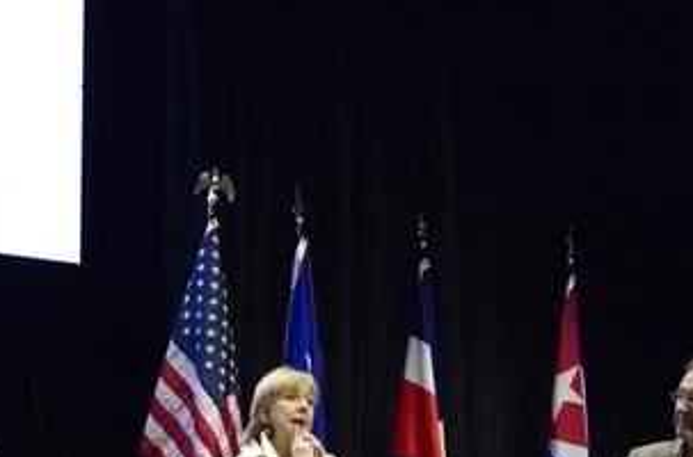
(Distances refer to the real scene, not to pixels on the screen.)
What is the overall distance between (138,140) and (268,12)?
0.63 m

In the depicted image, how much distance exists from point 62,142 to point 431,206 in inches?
59.0

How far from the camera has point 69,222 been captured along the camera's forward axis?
19.8 ft

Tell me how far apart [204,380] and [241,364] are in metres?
0.54

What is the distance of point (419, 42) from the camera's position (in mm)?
7111

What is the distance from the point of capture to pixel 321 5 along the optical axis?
6965 millimetres

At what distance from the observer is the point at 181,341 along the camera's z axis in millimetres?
6097

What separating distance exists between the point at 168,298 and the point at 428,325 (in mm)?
860

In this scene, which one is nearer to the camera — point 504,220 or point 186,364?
point 186,364

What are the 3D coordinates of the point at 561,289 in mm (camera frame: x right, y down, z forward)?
(763, 217, 7311)

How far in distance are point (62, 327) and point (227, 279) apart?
55cm

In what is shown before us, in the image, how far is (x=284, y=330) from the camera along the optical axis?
6.74 m

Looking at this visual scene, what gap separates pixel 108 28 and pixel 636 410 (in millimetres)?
2349

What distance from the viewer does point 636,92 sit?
745 cm

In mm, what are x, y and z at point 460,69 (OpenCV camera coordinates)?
(398, -555, 7206)

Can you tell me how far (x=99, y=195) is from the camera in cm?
660

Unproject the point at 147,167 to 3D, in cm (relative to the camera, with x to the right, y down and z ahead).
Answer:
(-65, -20, 668)

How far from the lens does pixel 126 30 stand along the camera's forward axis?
6684 millimetres

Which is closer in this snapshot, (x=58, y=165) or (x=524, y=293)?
(x=58, y=165)

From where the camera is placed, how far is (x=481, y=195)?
7.21 metres
